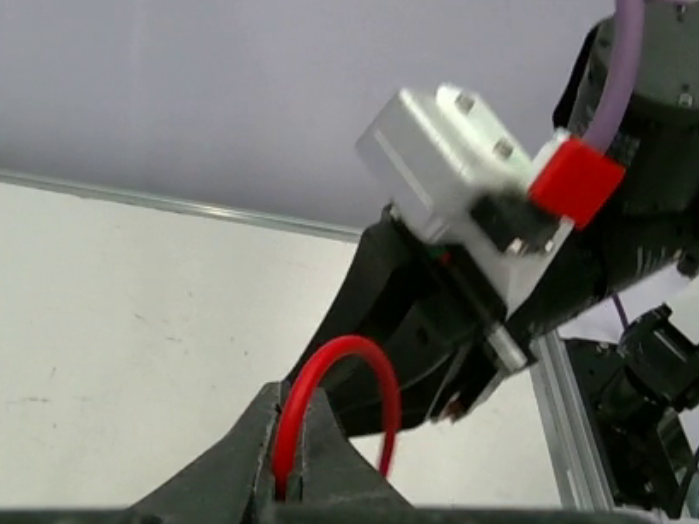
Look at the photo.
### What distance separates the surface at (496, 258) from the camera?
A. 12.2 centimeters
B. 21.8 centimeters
B

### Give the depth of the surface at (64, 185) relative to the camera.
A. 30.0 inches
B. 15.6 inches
A

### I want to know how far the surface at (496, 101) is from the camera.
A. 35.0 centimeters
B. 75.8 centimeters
B

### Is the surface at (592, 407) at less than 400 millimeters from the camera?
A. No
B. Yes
A

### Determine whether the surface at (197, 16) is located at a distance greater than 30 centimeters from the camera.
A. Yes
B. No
A

